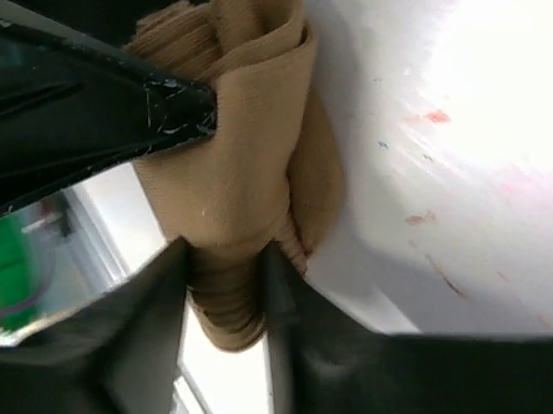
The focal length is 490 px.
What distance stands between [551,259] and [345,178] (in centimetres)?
5.7

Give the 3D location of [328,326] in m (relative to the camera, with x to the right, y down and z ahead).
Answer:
(0.009, 0.020, 0.085)

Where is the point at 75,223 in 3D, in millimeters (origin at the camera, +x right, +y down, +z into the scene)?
(-181, 15, 430)

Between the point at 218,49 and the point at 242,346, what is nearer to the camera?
the point at 218,49

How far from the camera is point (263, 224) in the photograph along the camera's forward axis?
133mm

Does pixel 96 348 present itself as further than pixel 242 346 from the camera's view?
No

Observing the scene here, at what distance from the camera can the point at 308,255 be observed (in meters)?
0.156

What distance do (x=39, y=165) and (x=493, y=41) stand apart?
0.109 metres

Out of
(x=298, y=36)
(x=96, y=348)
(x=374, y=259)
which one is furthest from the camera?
(x=374, y=259)

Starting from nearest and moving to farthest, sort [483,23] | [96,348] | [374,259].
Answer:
[96,348] → [483,23] → [374,259]

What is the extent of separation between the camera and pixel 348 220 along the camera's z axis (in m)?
0.148

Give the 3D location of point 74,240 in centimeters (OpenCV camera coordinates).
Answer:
(-19.3, 3.2, 45.5)

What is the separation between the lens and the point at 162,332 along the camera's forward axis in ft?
0.389

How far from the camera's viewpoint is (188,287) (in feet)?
0.477

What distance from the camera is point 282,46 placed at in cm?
11.7

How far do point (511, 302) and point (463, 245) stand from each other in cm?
1.6

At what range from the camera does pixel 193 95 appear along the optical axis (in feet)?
0.378

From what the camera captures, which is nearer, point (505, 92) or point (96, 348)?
point (96, 348)

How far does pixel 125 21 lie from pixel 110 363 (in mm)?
122

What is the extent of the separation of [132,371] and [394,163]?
7.9cm

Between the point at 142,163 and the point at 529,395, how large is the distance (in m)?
0.122

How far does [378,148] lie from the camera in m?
0.130

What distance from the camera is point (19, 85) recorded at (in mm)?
106
